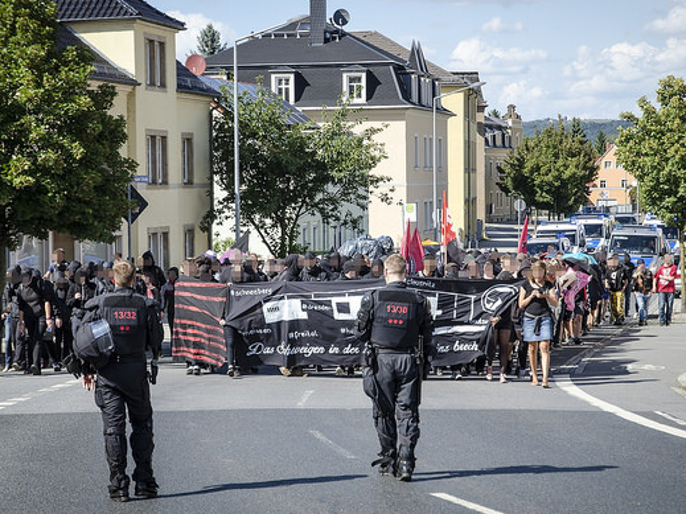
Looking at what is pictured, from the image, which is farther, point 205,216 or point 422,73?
point 422,73

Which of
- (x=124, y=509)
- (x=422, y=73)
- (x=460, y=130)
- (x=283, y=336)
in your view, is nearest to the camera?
(x=124, y=509)

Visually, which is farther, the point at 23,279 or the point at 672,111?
the point at 672,111

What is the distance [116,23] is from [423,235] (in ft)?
116

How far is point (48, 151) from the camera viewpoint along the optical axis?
1976 cm

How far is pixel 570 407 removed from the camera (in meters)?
14.1

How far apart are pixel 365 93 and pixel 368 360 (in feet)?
177

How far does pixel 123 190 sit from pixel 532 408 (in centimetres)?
1015

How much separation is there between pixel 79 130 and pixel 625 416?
1127 centimetres

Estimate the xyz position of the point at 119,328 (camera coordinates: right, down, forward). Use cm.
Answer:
(-169, 54, 896)

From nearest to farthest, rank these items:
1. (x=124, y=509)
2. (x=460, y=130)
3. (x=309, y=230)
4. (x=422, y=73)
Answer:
(x=124, y=509) → (x=309, y=230) → (x=422, y=73) → (x=460, y=130)

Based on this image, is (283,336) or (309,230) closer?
(283,336)

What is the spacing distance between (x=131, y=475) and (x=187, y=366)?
9.17 metres

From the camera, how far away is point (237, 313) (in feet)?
58.3

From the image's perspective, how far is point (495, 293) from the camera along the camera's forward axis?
1739 cm

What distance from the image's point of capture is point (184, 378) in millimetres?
17583

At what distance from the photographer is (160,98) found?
35155 mm

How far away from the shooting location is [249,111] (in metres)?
39.4

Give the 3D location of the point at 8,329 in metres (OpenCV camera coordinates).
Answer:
(-5.29, 1.15, 18.82)

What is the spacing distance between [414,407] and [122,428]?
2.33 metres

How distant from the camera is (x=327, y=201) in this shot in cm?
4057

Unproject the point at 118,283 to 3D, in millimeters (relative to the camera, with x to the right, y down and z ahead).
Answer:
(-1739, 205, 9183)

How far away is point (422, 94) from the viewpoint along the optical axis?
66466 mm
